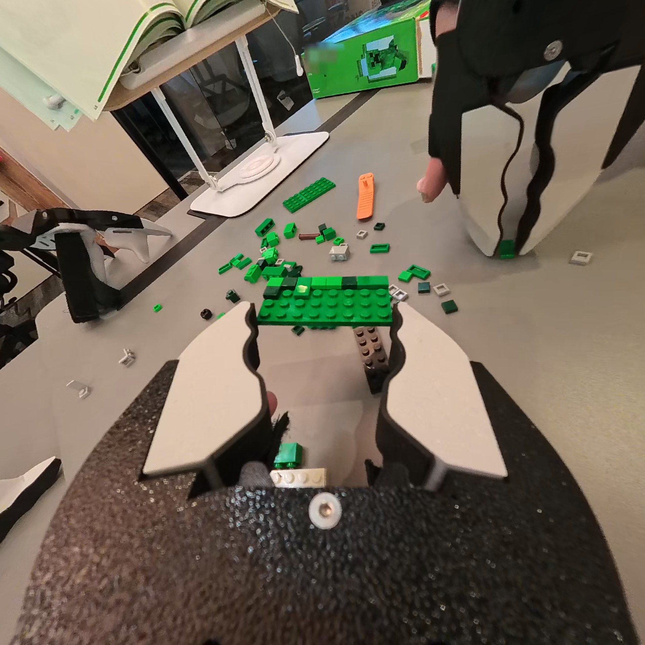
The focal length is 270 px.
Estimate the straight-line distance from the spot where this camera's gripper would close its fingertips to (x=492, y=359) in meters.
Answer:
0.099

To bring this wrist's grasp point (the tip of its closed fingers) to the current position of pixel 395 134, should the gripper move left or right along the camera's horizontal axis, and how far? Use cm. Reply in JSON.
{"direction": "right", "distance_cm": 9.7}

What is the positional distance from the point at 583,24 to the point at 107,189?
13.049 ft

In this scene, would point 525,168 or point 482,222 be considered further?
point 525,168

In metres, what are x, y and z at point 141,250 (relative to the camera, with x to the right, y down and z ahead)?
(-0.247, -0.099, 0.370)

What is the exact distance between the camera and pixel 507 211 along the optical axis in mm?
213

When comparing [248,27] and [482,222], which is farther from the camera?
[248,27]

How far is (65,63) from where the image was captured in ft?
0.802

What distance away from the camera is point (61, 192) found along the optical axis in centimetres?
269.5

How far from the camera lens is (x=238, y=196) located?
41.0 cm

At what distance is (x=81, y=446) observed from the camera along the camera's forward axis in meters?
0.217

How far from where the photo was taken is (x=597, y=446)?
116mm

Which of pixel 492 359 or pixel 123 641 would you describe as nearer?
pixel 123 641

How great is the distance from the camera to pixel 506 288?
0.571ft

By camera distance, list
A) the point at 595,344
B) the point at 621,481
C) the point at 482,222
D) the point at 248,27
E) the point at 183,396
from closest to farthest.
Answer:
1. the point at 183,396
2. the point at 621,481
3. the point at 595,344
4. the point at 482,222
5. the point at 248,27

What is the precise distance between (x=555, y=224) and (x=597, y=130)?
47mm

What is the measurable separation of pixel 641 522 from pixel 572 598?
101 millimetres

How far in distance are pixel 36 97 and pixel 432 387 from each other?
1.429ft

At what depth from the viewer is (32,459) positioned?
271mm

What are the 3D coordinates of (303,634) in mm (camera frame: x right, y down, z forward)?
(-3, 43, 37)

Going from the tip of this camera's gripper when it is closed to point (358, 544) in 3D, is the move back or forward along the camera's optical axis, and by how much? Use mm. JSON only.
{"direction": "back", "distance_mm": 99}

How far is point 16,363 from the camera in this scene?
40.0 cm

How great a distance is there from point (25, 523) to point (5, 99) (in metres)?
3.743

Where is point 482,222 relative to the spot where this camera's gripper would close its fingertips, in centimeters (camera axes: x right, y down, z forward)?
(9.9, -5.3, 2.5)

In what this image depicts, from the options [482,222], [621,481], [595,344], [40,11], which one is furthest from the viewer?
[40,11]

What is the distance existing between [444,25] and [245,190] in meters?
0.338

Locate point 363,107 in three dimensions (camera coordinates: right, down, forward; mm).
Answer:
(71, -371, 467)
